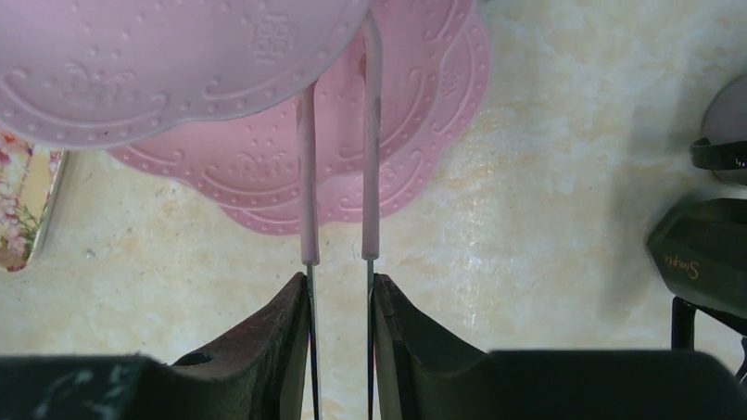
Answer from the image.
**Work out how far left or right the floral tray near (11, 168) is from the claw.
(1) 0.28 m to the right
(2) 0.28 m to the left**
(2) 0.28 m to the left

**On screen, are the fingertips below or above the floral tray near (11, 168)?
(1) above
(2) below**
(2) below

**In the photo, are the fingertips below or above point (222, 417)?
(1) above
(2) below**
(1) above

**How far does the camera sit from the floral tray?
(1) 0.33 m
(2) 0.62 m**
(1) 0.33 m

